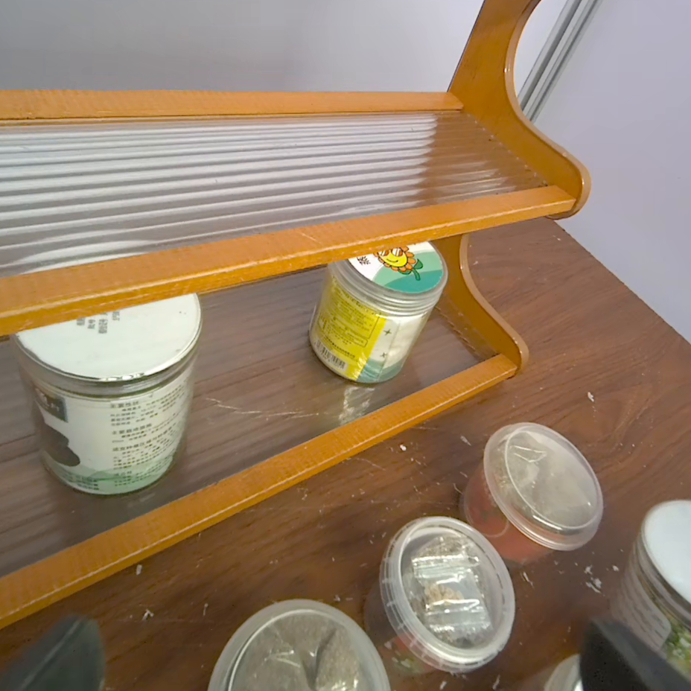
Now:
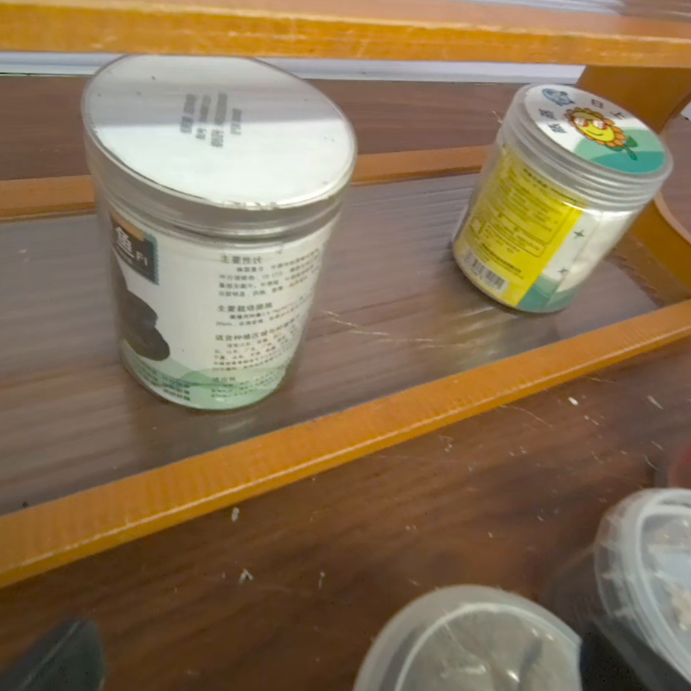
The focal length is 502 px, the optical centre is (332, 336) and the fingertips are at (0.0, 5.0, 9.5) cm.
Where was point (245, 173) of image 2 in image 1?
[123, 354]
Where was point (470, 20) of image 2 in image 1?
[257, 256]
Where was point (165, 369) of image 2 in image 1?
[77, 471]
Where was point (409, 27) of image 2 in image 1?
[214, 273]
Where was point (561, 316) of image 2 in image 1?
[392, 382]
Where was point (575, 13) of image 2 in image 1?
[349, 218]
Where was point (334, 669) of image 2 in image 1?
[215, 671]
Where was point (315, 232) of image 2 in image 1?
[177, 377]
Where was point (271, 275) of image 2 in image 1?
[147, 409]
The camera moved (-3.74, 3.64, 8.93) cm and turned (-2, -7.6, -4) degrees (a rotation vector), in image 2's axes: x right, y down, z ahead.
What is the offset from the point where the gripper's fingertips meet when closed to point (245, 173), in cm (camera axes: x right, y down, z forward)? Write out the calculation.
Same point in image 1: (123, 354)
Lens distortion: small, but non-square pixels can throw off triangulation
Depth ≈ 15.0 cm
Right of the camera ≈ -2.6 cm
Down from the camera ≈ -4.6 cm
Offset = (right, down, depth) − fingertips = (-2.6, -4.6, 15.0) − (0.0, 5.0, 9.5) = (-2.6, -9.6, 5.5) cm
Between the fingers? no
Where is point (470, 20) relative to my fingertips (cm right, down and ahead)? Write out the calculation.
Same point in image 1: (257, 256)
Lens distortion: small
Corrected for the turn = (257, 256) rotated by (2, 7.6, 4) degrees = (330, 236)
Disparity in y = 236 − 20 = 216 px
Pixels from centre = 236 − 336 = -100 px
Depth = (focal length × move down − pixels from centre × move ahead) / disparity = (502 × 3.64 − (-100) × 8.93) / 216 = (1827.28 − (-893)) / 216 = 2720.28 / 216 = 12.6 cm
Right of the camera ≈ 3.5 cm
Down from the camera ≈ -7.4 cm
Offset = (right, down, depth) − fingertips = (3.5, -7.4, 12.6) − (0.0, 5.0, 9.5) = (3.5, -12.4, 3.1) cm
Between the fingers? no
